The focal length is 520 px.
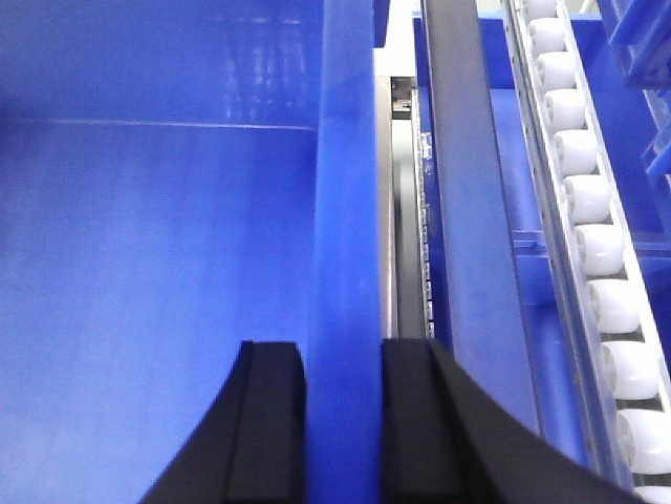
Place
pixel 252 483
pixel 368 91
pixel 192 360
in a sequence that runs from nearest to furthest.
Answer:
pixel 252 483, pixel 368 91, pixel 192 360

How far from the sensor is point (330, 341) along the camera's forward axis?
0.11 meters

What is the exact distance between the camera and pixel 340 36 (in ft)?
0.62

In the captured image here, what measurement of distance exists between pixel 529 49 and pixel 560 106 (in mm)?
59

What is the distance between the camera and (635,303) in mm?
291

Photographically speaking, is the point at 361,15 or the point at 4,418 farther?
the point at 4,418

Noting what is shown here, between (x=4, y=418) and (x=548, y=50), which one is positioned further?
(x=548, y=50)

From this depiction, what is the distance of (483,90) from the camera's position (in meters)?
0.33

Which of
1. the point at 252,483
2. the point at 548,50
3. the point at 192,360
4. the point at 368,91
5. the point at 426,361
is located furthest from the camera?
the point at 548,50

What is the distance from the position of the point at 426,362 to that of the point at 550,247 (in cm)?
25.4

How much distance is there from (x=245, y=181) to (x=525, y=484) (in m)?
0.26

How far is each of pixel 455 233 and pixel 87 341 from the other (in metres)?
0.20

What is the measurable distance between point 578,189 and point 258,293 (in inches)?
8.26

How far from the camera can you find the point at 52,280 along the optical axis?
0.980ft

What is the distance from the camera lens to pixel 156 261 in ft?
0.94

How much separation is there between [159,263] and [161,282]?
1.2 centimetres

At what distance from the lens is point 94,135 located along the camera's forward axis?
1.077 ft

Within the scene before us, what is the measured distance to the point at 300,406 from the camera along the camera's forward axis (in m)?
0.10

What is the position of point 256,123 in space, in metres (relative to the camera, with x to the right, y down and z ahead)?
(-0.050, -0.072, 0.329)

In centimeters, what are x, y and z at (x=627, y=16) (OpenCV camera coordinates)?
(17.5, -13.2, 31.2)

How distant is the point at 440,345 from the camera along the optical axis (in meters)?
0.11

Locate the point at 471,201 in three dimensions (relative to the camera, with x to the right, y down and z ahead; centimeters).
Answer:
(7.7, -2.0, 29.3)

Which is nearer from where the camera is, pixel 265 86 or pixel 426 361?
pixel 426 361
